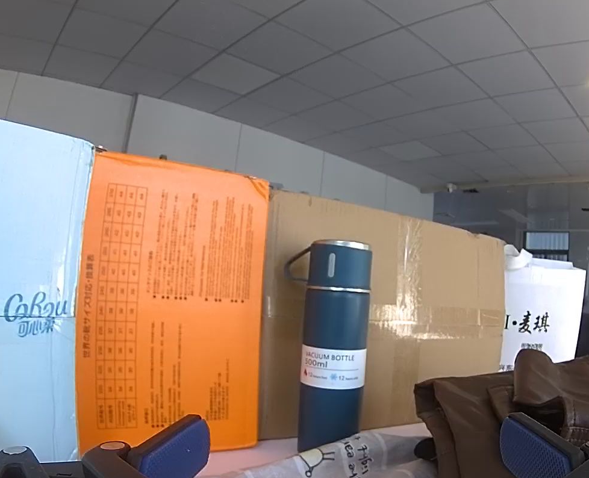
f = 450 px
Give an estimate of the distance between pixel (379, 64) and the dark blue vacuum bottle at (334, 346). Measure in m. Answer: approx. 3.144 metres
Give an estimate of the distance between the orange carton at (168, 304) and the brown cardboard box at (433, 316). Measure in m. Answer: approx. 0.355 metres
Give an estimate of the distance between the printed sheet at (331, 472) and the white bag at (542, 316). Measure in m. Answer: approx. 0.567 metres
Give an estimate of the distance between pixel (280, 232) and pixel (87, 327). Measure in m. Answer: approx. 0.228 metres
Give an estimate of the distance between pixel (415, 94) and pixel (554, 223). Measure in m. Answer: approx. 3.289 metres
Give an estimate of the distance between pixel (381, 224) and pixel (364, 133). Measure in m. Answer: approx. 4.221 metres
